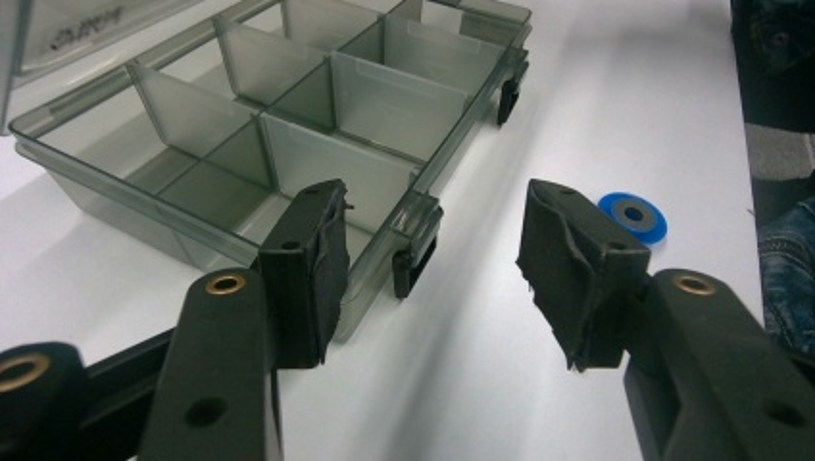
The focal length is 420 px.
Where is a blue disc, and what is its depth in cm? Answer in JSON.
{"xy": [633, 212], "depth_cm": 17.8}
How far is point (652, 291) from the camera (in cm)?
6.1
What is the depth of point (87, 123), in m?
0.155
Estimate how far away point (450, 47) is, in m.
0.202
